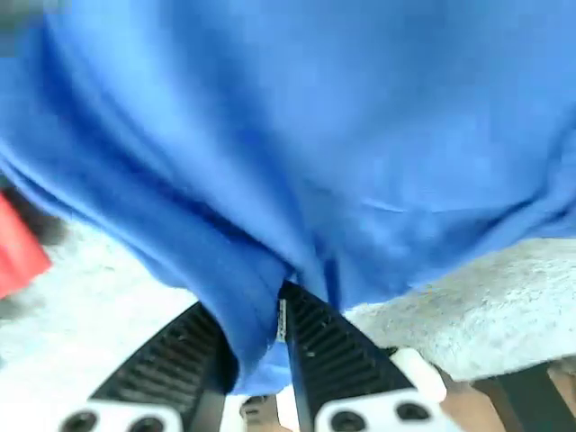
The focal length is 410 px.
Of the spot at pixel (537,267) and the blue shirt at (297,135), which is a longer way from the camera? Between the spot at pixel (537,267) and the blue shirt at (297,135), the more distant from the lens is the spot at pixel (537,267).
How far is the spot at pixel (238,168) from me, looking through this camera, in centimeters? From where the picture was taken, the spot at pixel (238,168) is about 12.8 centimeters away.
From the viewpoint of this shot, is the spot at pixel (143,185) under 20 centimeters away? yes
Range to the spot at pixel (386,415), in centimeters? The distance between the lens and the spot at pixel (386,415) is 7.3 centimeters.
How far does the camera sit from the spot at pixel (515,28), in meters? Looking through the camera, the spot at pixel (515,28) is about 0.115 meters away.
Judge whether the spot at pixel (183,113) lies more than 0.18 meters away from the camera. no
